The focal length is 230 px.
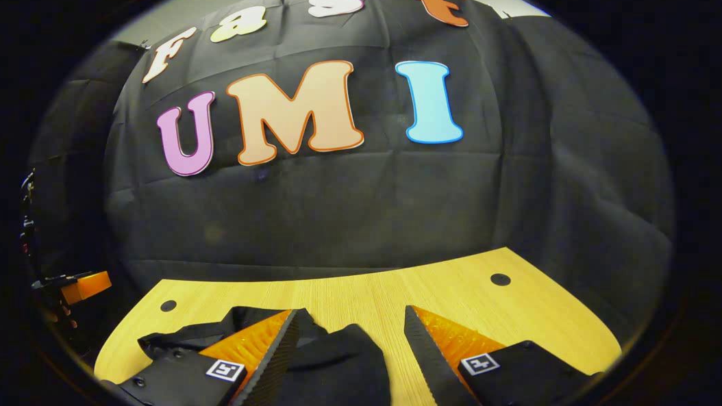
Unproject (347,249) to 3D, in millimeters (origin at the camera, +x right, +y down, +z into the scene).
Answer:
(-38, 153, 650)

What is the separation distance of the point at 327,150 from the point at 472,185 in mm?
419

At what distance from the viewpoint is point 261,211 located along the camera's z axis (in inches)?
24.92

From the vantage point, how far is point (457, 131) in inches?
22.56

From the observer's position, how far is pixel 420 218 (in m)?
0.622

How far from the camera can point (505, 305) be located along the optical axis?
33.9 centimetres

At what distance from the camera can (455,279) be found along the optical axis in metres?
0.457

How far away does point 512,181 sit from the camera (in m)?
0.593

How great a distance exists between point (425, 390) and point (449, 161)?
0.594m

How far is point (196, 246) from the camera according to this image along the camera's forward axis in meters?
0.641

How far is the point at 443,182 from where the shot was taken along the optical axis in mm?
600

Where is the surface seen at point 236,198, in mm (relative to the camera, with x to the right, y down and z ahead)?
(-381, -27, 626)

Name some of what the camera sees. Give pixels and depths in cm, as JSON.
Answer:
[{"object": "garment", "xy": [337, 389], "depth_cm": 20.4}]

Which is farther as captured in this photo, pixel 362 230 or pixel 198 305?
pixel 362 230

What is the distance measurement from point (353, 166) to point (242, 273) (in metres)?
0.549

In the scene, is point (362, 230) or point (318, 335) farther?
point (362, 230)

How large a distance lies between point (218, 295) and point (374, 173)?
1.821ft

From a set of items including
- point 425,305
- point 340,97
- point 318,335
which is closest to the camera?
point 318,335
